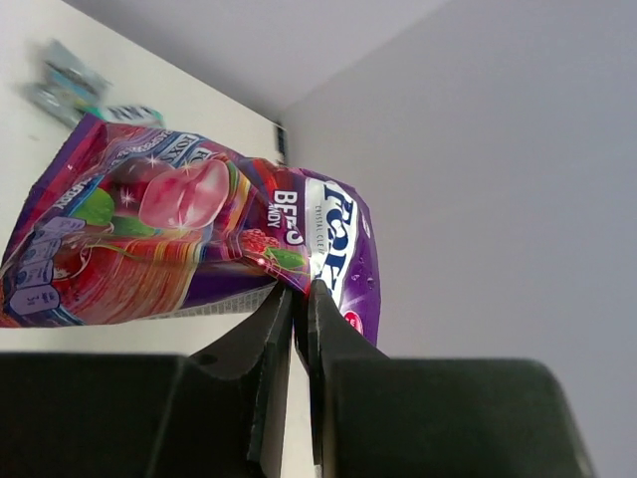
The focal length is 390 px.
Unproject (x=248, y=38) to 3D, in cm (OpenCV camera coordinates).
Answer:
(-13.5, -39.6, 74.3)

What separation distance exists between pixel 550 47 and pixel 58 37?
2.418 feet

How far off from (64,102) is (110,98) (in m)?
0.082

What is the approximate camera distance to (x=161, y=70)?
702 mm

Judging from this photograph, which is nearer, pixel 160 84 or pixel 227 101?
pixel 160 84

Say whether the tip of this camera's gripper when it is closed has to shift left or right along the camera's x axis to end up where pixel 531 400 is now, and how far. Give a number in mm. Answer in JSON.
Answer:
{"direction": "right", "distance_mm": 24}

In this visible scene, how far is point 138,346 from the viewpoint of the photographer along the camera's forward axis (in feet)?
1.714

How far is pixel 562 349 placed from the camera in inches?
20.09

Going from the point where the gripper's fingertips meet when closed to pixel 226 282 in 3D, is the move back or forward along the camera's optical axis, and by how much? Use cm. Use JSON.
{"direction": "back", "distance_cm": 2.1}

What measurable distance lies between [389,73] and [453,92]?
15.3cm

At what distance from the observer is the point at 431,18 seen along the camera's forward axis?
731 mm

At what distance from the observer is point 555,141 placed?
56.2 cm

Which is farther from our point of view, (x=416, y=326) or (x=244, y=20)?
(x=244, y=20)

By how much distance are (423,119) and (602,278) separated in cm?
38.7

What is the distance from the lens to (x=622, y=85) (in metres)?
0.521

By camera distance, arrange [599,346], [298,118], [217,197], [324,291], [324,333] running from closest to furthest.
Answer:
[324,333]
[324,291]
[217,197]
[599,346]
[298,118]

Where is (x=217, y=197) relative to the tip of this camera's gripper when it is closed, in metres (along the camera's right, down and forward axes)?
(-0.033, -0.035, 0.001)

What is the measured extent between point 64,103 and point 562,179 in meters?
0.705

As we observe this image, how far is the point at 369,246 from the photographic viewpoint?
16.6 centimetres

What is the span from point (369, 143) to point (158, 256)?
2.294 ft

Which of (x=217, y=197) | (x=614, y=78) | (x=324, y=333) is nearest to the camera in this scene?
(x=324, y=333)

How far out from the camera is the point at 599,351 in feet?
1.592

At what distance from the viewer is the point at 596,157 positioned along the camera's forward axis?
1.724ft

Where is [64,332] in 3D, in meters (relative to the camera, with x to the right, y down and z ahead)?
(-0.305, 0.104, 0.462)

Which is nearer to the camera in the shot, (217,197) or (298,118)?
(217,197)

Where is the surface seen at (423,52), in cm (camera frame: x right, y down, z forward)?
(19.8, -36.4, 73.1)

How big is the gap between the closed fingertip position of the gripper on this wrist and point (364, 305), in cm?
2.7
